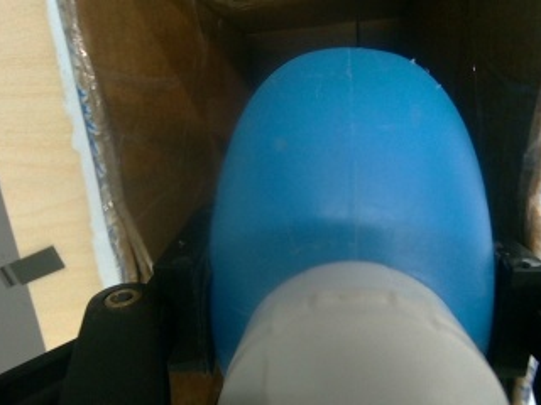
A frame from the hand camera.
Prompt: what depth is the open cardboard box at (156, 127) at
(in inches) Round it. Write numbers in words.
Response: Four inches.

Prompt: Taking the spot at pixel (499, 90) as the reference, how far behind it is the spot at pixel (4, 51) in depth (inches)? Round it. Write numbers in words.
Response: Seven inches.

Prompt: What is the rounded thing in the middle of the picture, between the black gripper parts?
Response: a blue plastic bottle

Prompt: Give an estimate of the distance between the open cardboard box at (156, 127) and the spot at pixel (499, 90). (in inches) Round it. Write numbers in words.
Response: Four inches.

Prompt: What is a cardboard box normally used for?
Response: storing or shipping things

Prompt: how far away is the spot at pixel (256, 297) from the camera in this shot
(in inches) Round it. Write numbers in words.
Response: Three inches.

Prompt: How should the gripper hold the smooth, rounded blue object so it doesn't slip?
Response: firmly and evenly from both sides

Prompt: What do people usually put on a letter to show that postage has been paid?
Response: a stamp

